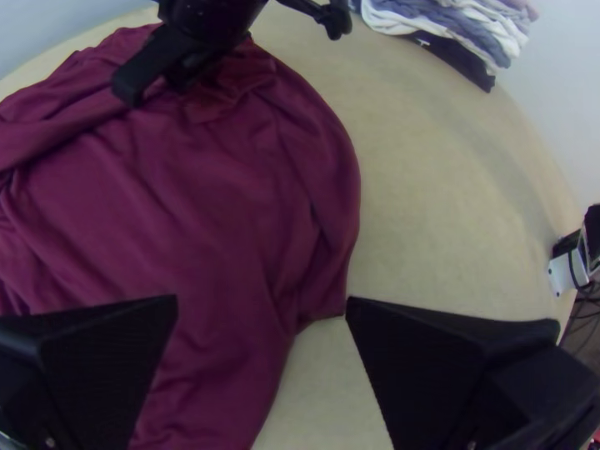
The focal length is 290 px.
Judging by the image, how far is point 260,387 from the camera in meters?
0.162

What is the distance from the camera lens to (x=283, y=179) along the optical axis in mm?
227

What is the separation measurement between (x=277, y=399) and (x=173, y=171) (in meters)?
0.191

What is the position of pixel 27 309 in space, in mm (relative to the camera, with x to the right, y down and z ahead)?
(-199, 63, 133)

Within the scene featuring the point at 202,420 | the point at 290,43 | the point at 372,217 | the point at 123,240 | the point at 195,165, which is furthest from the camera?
the point at 290,43

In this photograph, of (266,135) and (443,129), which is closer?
(266,135)

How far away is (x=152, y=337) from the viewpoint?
0.077 metres

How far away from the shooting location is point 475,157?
319mm

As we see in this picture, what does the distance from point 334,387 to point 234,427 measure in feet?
0.249

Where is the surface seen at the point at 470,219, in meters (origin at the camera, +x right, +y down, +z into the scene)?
(0.187, -0.007, 0.275)

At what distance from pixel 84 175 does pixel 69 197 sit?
0.079 feet

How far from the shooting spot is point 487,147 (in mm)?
338

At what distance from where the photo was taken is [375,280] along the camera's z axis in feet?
0.728

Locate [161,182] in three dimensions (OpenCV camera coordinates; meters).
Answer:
(-0.108, -0.034, 0.206)

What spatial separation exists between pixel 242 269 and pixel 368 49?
363 millimetres

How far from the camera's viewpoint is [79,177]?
0.630ft

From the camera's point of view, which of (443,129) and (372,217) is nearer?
(372,217)

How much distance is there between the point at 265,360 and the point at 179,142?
18.5 centimetres

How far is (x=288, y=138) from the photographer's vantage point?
244 mm

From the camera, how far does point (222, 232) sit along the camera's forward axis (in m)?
0.200

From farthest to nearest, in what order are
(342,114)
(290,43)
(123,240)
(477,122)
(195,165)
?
(477,122) → (290,43) → (342,114) → (195,165) → (123,240)

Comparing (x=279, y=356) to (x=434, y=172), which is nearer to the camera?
(x=279, y=356)

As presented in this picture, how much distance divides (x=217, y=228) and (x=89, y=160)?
0.139 m
